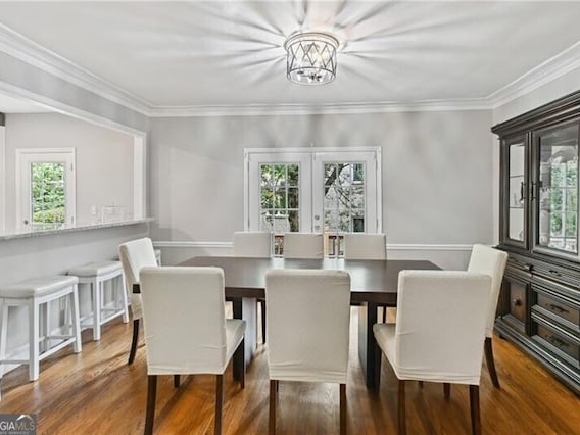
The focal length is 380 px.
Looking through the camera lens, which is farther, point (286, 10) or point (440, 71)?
point (440, 71)

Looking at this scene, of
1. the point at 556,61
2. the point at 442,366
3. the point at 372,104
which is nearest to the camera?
the point at 442,366

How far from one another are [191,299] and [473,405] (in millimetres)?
1607

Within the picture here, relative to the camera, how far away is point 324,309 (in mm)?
1950

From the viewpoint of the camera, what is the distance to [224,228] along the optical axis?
4.89 metres

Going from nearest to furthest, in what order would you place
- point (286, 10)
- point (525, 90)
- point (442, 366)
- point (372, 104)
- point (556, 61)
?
point (442, 366)
point (286, 10)
point (556, 61)
point (525, 90)
point (372, 104)

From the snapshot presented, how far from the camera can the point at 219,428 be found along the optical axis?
6.46 feet

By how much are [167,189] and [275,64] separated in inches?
95.7

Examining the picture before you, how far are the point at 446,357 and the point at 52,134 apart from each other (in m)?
5.56

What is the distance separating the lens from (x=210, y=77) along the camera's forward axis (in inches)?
143

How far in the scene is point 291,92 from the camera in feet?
13.4

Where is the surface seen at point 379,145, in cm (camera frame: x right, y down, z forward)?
(111, -89, 463)

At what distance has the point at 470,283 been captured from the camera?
187 cm

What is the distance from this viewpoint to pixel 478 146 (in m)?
4.48

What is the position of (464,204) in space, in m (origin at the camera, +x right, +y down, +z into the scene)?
(2.12, -0.16, 4.53)

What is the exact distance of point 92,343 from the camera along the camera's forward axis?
3.48 metres

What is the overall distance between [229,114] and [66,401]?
3.49 meters

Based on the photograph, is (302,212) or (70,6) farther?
(302,212)

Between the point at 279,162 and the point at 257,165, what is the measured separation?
279 millimetres

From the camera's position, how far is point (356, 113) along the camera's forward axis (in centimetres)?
463

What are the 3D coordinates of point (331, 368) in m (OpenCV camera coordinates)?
(0.22, 0.81, 2.02)

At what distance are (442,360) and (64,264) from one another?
3.33 m

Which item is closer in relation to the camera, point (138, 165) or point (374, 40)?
point (374, 40)
